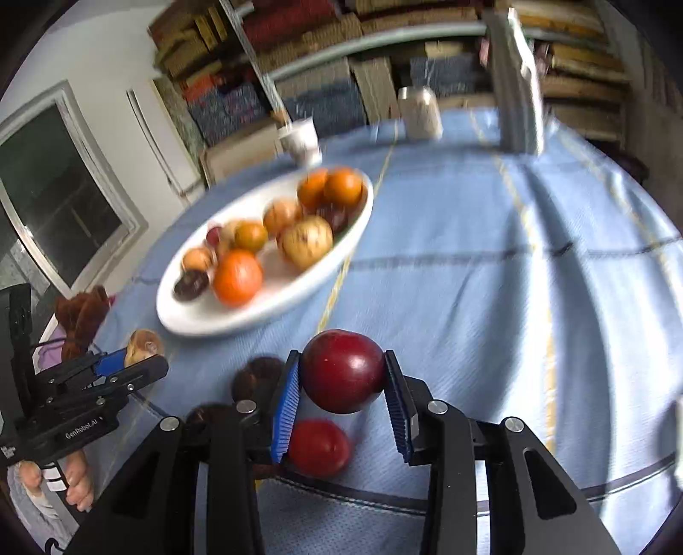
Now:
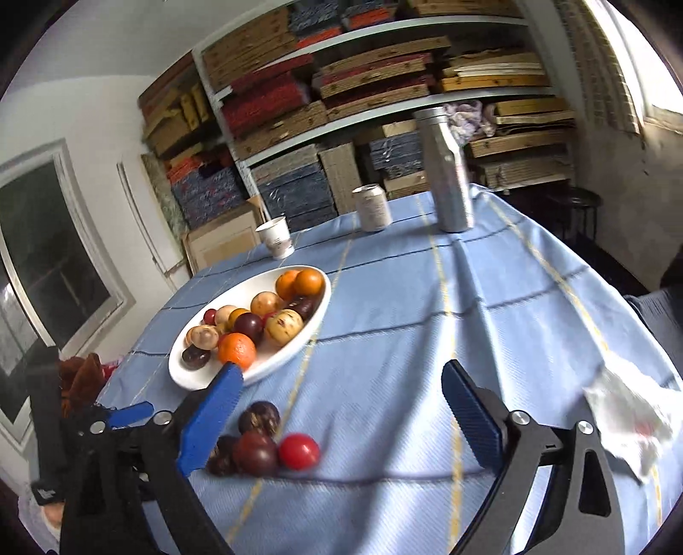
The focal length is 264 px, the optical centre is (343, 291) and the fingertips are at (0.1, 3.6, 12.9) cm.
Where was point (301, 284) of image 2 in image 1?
[332, 188]
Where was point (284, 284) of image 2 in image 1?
[309, 188]
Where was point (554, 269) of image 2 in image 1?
[645, 228]
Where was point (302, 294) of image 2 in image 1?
[333, 200]
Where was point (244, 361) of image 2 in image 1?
[243, 291]
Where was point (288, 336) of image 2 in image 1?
[312, 257]
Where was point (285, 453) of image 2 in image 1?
[295, 448]
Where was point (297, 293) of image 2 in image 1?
[326, 199]
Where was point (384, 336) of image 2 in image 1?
[448, 270]
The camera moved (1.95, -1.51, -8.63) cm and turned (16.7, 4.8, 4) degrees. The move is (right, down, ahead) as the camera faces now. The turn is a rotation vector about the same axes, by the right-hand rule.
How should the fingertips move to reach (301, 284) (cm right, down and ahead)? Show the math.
In image 1: (332, 188)
Lens distortion: too large to triangulate
Depth ≈ 33.6 cm
Right of the camera = (x - centre x) × depth / focal length = (301 - 343) × 33.6 / 264 = -5.3 cm
Down from the camera = (y - centre y) × depth / focal length = (284 - 291) × 33.6 / 264 = -0.9 cm
From the fingertips = (right, down, depth) - fingertips = (-5.3, -0.9, 33.6) - (0.1, 3.6, 12.9) = (-5.4, -4.5, 20.7) cm
Between the fingers? no
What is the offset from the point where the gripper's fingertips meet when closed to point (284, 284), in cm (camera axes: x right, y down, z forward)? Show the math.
In image 1: (309, 188)
Lens distortion: too large to triangulate
Depth ≈ 35.9 cm
Right of the camera ≈ -8.2 cm
Down from the camera ≈ -0.9 cm
From the fingertips = (right, down, depth) - fingertips = (-8.2, -0.9, 35.9) - (0.1, 3.6, 12.9) = (-8.3, -4.5, 23.0) cm
Between the fingers? no
